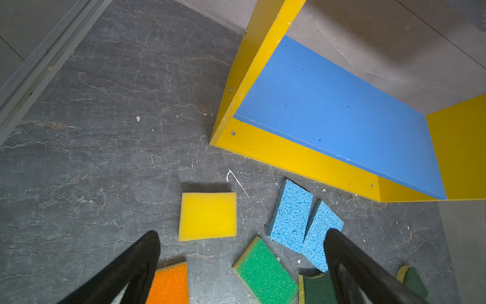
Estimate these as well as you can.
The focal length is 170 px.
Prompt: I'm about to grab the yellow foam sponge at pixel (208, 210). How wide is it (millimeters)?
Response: 96

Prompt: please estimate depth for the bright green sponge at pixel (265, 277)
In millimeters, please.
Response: 307

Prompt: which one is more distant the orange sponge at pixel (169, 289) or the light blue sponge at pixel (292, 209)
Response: light blue sponge

